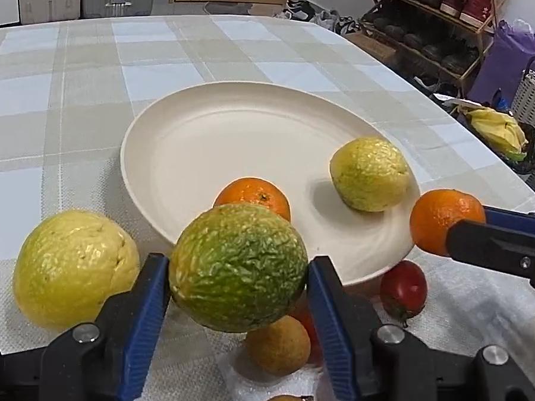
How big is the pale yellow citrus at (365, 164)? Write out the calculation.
Physical size ~ 5.9 cm
Endpoints: (352, 140), (389, 209)
Apparent size = sqrt((389 - 352)**2 + (209 - 140)**2) = 78 px
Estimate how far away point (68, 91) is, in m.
0.360
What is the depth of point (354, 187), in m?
0.257
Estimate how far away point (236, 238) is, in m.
0.113
